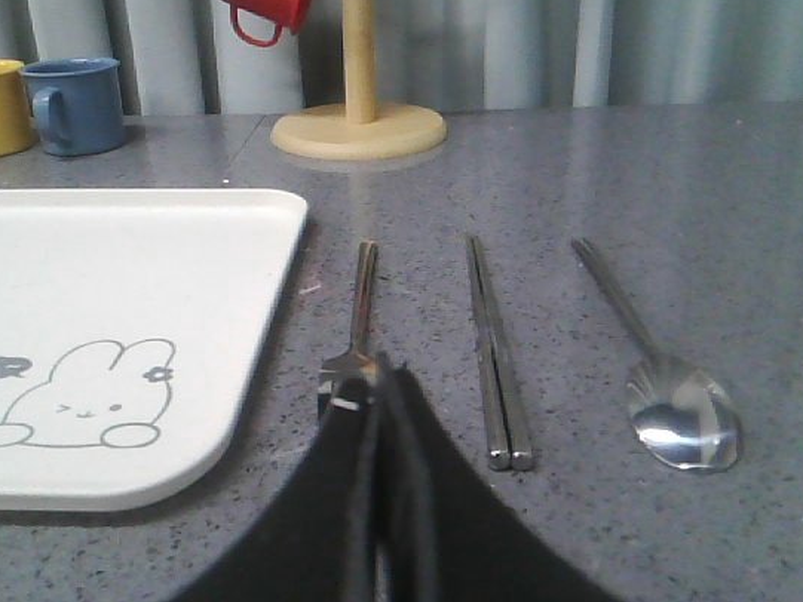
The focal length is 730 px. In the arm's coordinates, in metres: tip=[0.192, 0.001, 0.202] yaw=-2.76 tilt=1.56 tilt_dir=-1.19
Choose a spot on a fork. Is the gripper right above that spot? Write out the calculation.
Fork: at (359, 294)
Where the gripper would land: below the image
Offset right in the image: about -0.012 m
Offset up in the image: about 0.226 m
Image right, in the arm's axes = (cos(yaw), sin(yaw)) = (cos(-2.76), sin(-2.76)) = (-0.928, -0.372)
Image up, in the arm's axes = (-sin(yaw), cos(yaw)) = (0.372, -0.928)
Move = offset right * image right + offset up * image up = -0.012 * (-0.928, -0.372) + 0.226 * (0.372, -0.928) = (0.095, -0.205) m
Target = tip + move = (0.192, 0.001) + (0.095, -0.205) = (0.287, -0.204) m
Distance to move = sqrt(0.095^2 + (-0.205)^2) = 0.226 m
Lined up (within 0.02 m)? 0.226 >= 0.02, so no
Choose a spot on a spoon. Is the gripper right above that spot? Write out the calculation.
Spoon: at (671, 411)
Where the gripper would land: below the image
Offset right in the image: about 0.102 m
Offset up in the image: about 0.129 m
Image right, in the arm's axes = (cos(yaw), sin(yaw)) = (cos(-2.76), sin(-2.76)) = (-0.928, -0.372)
Image up, in the arm's axes = (-sin(yaw), cos(yaw)) = (0.372, -0.928)
Move = offset right * image right + offset up * image up = 0.102 * (-0.928, -0.372) + 0.129 * (0.372, -0.928) = (-0.047, -0.158) m
Target = tip + move = (0.192, 0.001) + (-0.047, -0.158) = (0.145, -0.157) m
Distance to move = sqrt((-0.047)^2 + (-0.158)^2) = 0.165 m
Lined up (within 0.02 m)? 0.165 >= 0.02, so no
